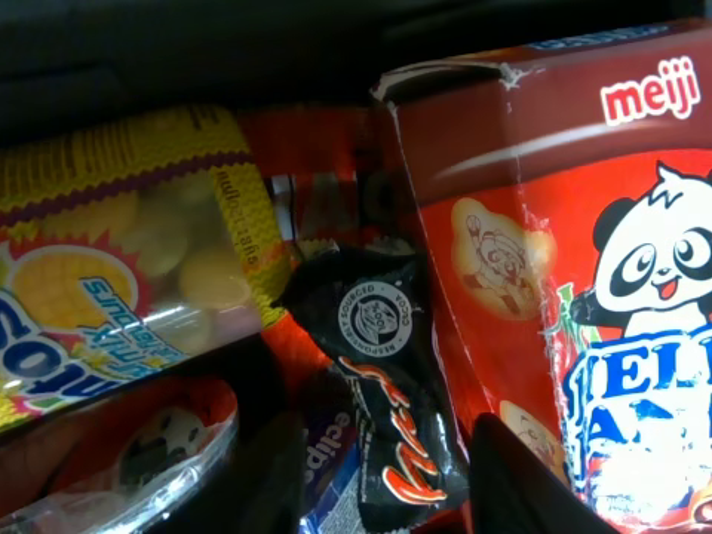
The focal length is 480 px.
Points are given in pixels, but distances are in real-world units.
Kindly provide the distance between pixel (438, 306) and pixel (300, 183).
approximately 0.059 m
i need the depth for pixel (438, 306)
approximately 0.096 m
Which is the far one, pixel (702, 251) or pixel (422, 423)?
pixel (422, 423)
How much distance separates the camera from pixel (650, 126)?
approximately 0.077 m
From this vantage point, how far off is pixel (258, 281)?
approximately 0.099 m
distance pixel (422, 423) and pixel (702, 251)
approximately 0.066 m
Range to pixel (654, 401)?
approximately 0.092 m
